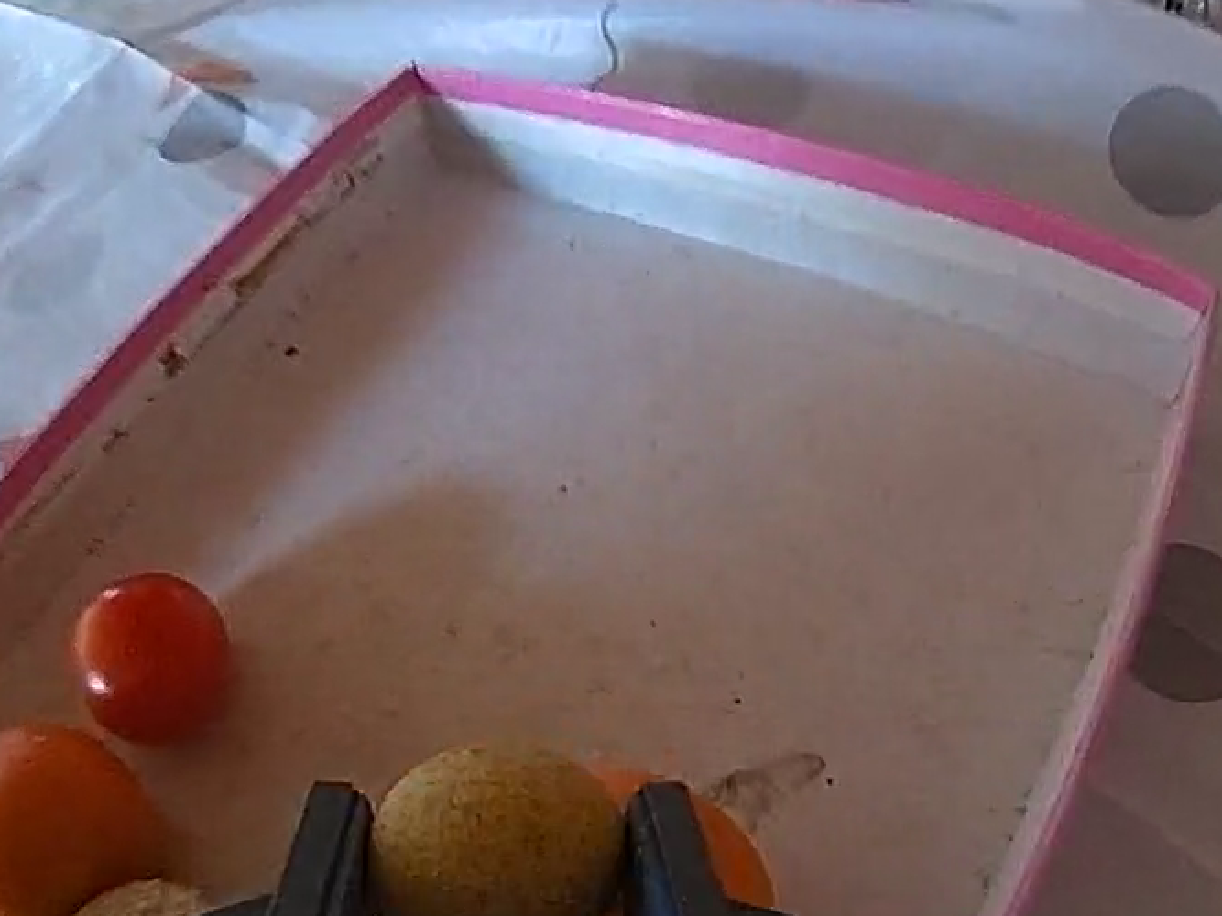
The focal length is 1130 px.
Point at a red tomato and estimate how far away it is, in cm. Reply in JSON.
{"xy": [147, 645], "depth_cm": 18.3}
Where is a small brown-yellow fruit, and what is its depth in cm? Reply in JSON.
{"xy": [493, 860], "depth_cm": 10.5}
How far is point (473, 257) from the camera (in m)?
0.251
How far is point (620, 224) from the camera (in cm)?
24.6
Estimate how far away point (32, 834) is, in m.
0.157
